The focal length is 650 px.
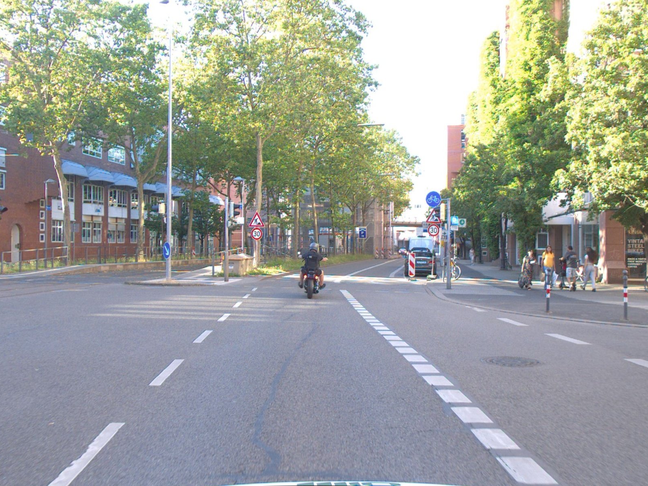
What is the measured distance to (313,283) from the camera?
60.8 ft

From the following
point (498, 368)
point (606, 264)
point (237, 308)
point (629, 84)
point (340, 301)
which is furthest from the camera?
point (606, 264)

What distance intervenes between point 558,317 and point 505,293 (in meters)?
7.32

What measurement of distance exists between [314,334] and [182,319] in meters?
3.41

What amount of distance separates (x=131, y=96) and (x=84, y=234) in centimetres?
3502

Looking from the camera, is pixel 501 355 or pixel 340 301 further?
pixel 340 301

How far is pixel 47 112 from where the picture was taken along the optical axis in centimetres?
3728

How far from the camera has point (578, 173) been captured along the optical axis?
23891 mm

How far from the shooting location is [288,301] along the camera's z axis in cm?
1778

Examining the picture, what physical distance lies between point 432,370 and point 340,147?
4860 centimetres

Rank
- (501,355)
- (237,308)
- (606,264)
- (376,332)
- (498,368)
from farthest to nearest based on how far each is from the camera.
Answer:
(606,264), (237,308), (376,332), (501,355), (498,368)

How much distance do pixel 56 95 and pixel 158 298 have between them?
20963 mm

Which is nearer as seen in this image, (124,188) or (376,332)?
(376,332)

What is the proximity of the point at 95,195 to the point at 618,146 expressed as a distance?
5826 cm

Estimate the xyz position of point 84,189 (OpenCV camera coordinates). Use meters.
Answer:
(-24.61, -5.25, 66.76)

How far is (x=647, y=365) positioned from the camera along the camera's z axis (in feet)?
27.1

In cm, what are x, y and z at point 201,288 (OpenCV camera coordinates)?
(-411, 146, 2186)

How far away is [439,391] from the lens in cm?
669

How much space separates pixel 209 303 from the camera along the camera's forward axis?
53.9 feet

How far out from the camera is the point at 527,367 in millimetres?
8109

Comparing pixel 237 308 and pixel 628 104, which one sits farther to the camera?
pixel 628 104

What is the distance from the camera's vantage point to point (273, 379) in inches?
285

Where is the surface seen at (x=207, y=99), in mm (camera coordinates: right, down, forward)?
(-5901, -6914, 32890)
